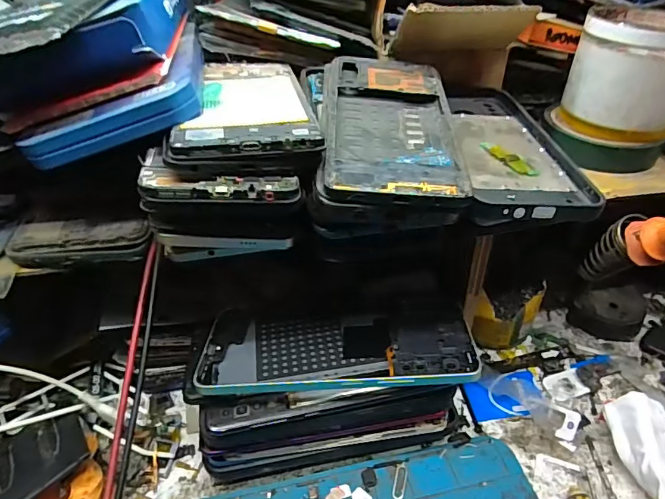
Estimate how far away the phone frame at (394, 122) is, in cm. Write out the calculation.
Endpoints: (321, 171), (465, 171)
True size ≈ 8.4 cm
Size in the image = 465 - 321 = 144 px
Focal length ≈ 460 px
Distance from the camera = focal length * true size / size in the image = 460 * 8.4 / 144 = 26.8 cm
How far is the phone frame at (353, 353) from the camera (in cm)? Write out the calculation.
Endpoints: (197, 358), (476, 348)
True size ≈ 17.7 cm
Size in the image = sqrt((476 - 197)^2 + (358 - 348)^2) = 279 px
Distance from the camera = focal length * true size / size in the image = 460 * 17.7 / 279 = 29.2 cm
